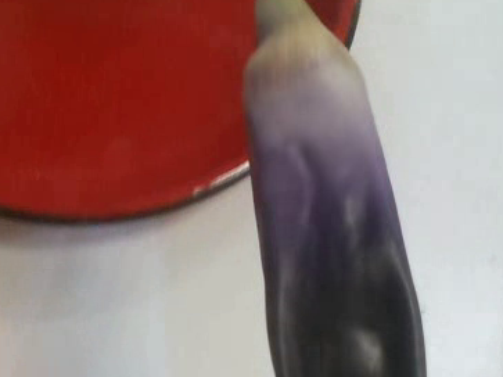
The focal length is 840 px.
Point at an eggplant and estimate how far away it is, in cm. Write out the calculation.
Position in the image: (345, 336)
Edge pixels: (265, 278), (408, 263)
Apparent span = sqrt((408 - 265)**2 + (278 - 263)**2) = 144 px
True span ~ 2.5 cm
Depth = focal length * true span / apparent span = 840 * 2.5 / 144 = 14.6 cm
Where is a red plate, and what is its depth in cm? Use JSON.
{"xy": [63, 89], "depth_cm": 36.1}
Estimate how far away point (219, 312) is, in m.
0.355
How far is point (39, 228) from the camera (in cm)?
35.1
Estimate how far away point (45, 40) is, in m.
0.364
